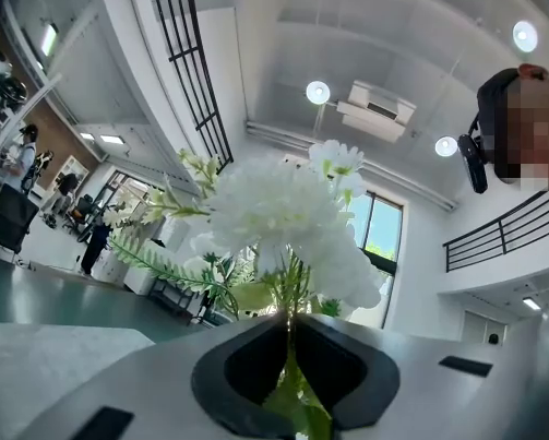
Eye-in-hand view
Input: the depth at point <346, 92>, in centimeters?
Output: 345.0 cm
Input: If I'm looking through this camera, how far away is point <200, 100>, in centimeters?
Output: 264.4 cm
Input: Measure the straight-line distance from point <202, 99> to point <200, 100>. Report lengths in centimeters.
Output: 5.5 cm
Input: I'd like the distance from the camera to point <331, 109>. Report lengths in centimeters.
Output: 396.3 cm
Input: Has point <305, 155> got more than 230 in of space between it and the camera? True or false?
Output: false
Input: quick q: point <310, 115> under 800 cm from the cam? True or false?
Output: true
